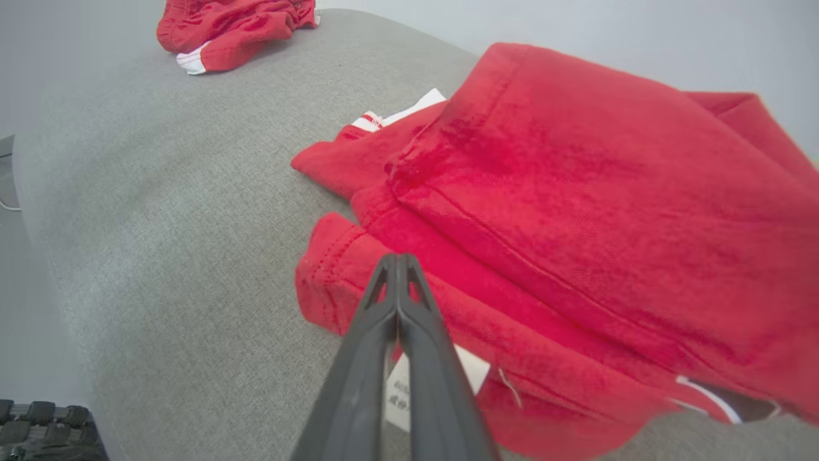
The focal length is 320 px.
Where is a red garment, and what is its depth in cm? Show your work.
Position in the image: (228, 27)
Endpoints: (157, 36), (290, 36)
Size in pixels = 290 − 157 = 133 px
Real size ≈ 13.9 cm
Depth = focal length × real size / size in pixels = 320 × 13.9 / 133 = 33.4 cm
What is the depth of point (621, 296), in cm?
10.6
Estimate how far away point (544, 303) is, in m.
0.122
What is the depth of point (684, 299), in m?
0.098
